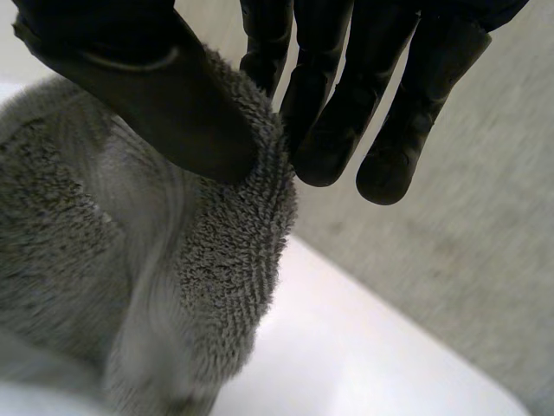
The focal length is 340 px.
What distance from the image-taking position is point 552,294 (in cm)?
54.5

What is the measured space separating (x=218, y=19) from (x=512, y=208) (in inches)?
27.79

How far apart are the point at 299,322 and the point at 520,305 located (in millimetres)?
383

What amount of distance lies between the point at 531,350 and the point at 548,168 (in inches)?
12.00

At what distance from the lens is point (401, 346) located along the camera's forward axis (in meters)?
0.570

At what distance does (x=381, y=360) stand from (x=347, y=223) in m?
0.267

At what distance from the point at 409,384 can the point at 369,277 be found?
8.68 inches

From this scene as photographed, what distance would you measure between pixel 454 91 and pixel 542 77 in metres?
0.119

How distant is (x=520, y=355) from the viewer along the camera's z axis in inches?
22.73

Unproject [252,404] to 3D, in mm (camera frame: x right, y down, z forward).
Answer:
(-23, 216, 368)

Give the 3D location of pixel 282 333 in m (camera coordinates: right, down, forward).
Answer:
(0.012, 0.178, 0.473)

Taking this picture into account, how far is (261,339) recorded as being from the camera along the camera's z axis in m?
0.448

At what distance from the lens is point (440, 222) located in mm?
610

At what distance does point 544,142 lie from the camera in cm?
52.5

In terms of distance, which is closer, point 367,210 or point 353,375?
point 353,375

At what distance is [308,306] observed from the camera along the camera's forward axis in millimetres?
551

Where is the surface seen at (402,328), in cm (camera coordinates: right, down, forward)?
(23.2, 22.4, 61.5)

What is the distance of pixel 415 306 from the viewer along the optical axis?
64.8cm

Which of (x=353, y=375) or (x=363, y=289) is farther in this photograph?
(x=363, y=289)

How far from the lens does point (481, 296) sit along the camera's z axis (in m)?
0.594
